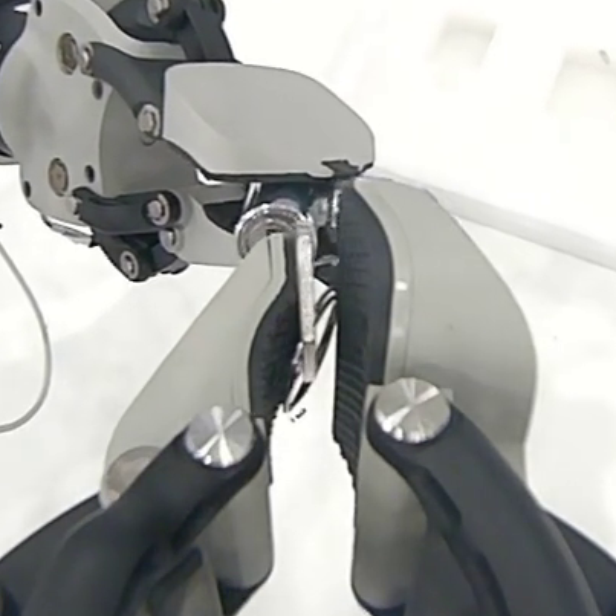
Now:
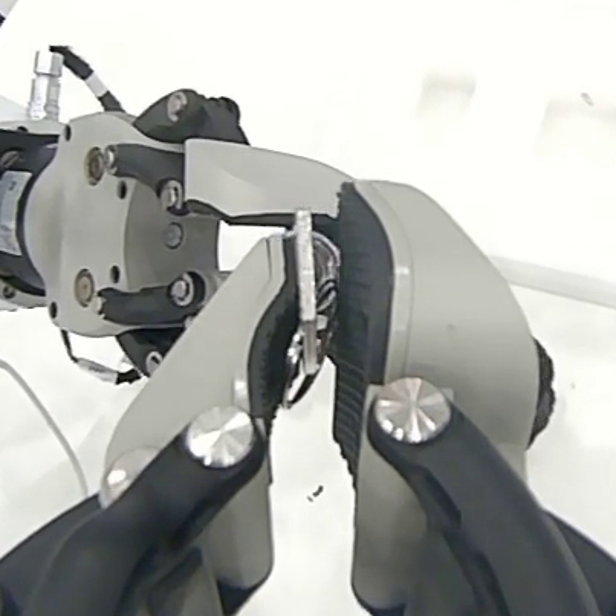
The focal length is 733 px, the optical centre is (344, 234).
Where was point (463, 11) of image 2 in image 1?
out of view
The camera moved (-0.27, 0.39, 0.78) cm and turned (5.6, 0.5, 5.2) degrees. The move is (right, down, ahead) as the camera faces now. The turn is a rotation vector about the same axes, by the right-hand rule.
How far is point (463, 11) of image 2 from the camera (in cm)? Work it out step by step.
Same point in image 1: out of view, so can't triangulate
Depth ~ 52.2 cm
